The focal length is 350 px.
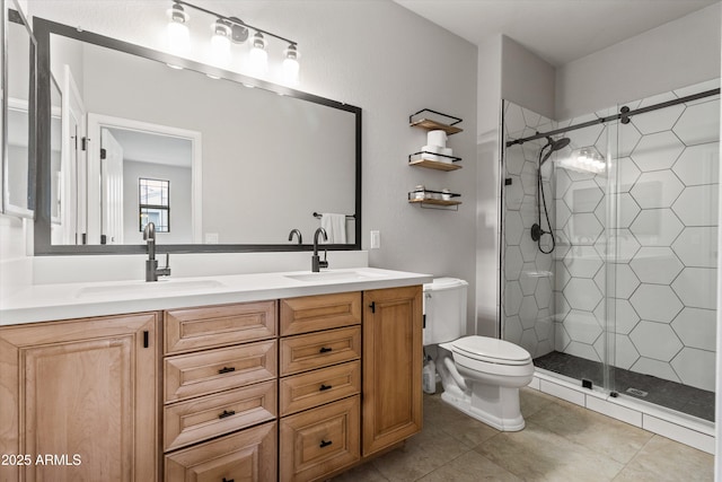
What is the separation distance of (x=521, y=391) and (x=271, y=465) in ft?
6.36

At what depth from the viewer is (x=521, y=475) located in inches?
63.3

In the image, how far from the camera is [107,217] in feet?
4.81

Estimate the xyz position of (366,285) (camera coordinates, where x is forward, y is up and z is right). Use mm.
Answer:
(1506, -189, 22)

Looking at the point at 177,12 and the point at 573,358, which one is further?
the point at 573,358

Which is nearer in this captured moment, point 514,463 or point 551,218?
point 514,463

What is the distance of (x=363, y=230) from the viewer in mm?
2217

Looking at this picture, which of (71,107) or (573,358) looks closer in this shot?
(71,107)

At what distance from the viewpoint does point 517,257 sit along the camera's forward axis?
2814 millimetres

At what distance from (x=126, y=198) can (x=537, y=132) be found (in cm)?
292

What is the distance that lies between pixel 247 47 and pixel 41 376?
5.34ft

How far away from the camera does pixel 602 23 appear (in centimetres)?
260

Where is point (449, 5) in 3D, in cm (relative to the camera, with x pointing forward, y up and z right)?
(240, 162, 61)

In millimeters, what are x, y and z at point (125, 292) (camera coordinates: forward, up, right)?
(1339, -199, -900)

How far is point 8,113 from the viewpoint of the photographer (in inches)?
41.6

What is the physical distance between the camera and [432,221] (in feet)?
8.47

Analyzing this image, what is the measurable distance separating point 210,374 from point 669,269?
2.92m

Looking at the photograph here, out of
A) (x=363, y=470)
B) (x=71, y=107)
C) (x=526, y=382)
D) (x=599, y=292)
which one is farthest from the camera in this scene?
(x=599, y=292)

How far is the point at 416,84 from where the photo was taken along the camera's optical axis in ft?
8.20

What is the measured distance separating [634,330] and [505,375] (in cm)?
137

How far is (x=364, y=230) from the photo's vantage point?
7.29ft

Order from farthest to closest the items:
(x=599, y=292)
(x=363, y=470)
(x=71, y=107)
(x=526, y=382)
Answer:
(x=599, y=292) → (x=526, y=382) → (x=363, y=470) → (x=71, y=107)

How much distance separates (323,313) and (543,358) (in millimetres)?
2196
